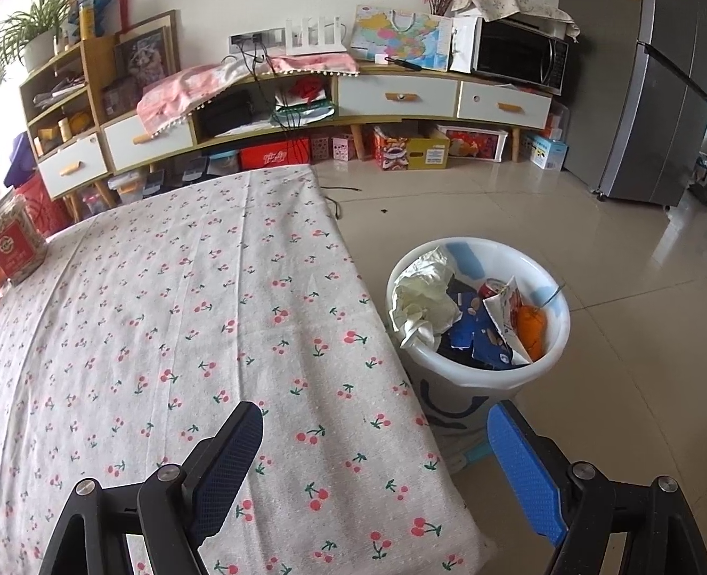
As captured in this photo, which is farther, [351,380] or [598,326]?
[598,326]

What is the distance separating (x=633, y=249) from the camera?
0.90m

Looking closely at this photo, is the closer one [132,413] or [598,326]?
[132,413]

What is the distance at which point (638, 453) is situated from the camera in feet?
1.32

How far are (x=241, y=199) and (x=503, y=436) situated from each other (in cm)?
42.1

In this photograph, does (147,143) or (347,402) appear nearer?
(347,402)

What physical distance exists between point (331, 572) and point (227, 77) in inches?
50.52

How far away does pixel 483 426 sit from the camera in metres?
0.36

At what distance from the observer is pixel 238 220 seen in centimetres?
38.1

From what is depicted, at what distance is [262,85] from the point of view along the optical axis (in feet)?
3.57

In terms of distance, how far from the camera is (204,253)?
0.34 m

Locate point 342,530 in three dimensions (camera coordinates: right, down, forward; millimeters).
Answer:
(-9, 135, 147)

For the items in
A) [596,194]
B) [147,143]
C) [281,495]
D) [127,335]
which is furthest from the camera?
[596,194]

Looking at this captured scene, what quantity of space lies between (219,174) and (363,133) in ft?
1.94

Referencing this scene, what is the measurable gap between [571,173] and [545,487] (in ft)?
5.89

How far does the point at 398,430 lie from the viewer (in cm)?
19.6

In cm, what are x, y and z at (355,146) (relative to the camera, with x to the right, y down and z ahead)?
(0.0, -57.3, 124.7)

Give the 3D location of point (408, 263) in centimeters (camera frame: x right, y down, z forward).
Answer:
(5.7, -2.5, 33.7)

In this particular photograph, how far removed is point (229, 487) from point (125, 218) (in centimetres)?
50.8

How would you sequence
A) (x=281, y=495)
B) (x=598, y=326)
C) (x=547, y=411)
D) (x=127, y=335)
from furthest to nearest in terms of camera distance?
(x=598, y=326)
(x=547, y=411)
(x=127, y=335)
(x=281, y=495)

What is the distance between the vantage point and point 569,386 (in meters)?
0.54

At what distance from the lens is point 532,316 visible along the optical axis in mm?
305

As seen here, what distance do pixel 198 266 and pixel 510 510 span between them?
55.4cm
